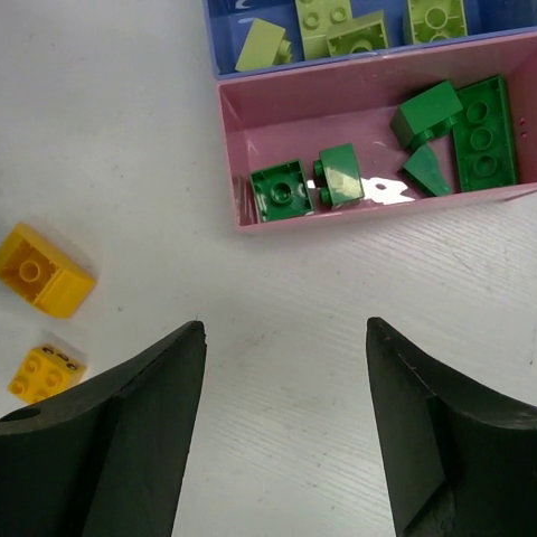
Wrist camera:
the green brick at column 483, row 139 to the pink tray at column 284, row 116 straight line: 12.1cm.
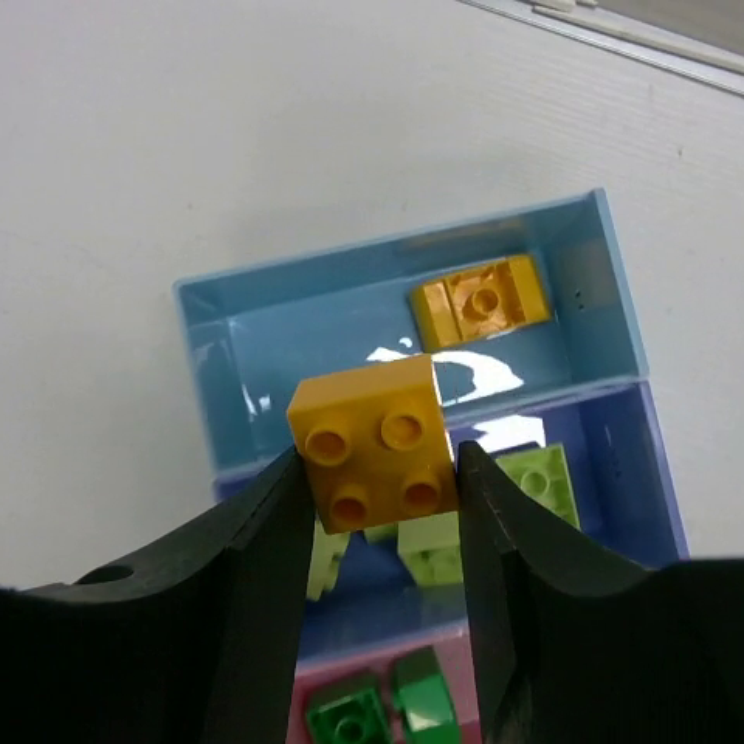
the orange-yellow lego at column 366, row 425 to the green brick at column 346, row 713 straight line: 19.8cm.
